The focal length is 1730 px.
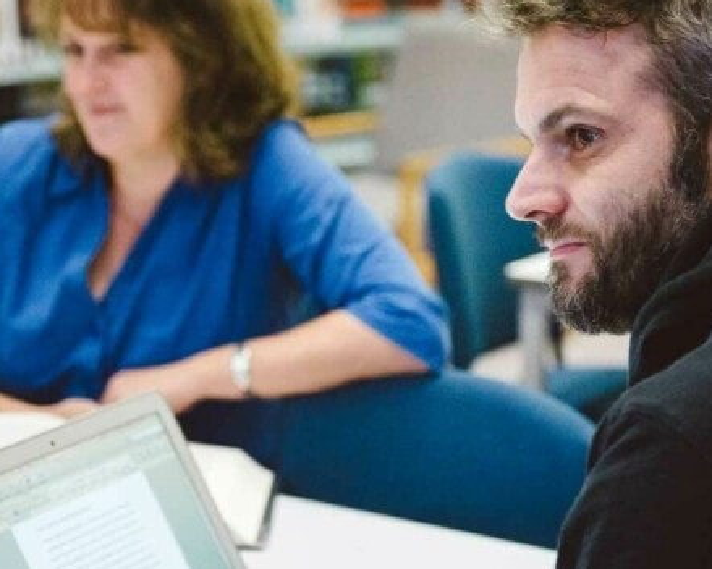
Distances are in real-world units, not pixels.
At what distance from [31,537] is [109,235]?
106 centimetres

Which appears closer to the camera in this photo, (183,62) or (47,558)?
(47,558)

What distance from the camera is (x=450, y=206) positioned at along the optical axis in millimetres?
3292

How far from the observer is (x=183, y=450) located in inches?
63.2

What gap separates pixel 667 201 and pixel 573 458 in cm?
72

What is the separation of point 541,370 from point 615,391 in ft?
0.71

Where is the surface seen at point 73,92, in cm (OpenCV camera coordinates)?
(-39, -26, 236)

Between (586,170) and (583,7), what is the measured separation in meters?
0.11

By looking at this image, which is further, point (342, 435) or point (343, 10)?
point (343, 10)

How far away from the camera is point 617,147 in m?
1.21

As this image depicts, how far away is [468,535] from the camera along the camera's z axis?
1827mm

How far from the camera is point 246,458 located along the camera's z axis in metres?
1.97

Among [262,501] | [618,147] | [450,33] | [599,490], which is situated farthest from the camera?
[450,33]

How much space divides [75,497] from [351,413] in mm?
697

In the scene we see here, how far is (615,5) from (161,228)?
4.17 feet

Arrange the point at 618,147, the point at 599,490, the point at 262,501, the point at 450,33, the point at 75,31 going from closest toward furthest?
1. the point at 599,490
2. the point at 618,147
3. the point at 262,501
4. the point at 75,31
5. the point at 450,33

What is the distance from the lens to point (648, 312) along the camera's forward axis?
3.66 feet

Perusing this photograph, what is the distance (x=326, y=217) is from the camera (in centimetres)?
234

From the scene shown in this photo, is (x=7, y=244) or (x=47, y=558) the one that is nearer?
(x=47, y=558)

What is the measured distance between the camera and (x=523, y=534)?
1916 mm

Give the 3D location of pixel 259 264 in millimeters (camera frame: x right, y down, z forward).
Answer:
(-134, -28, 2399)

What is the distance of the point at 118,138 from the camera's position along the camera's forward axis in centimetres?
236

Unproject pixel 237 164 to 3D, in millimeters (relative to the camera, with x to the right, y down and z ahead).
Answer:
(-166, -168, 2401)
